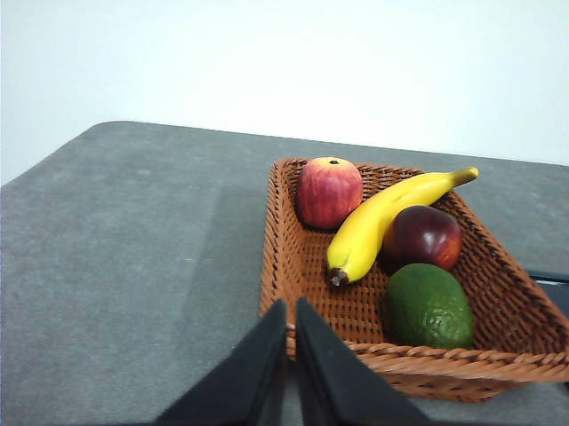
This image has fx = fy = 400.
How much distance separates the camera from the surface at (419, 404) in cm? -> 26.6 cm
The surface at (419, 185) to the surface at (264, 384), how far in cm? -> 36.3 cm
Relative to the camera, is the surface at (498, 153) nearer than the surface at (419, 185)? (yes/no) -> no
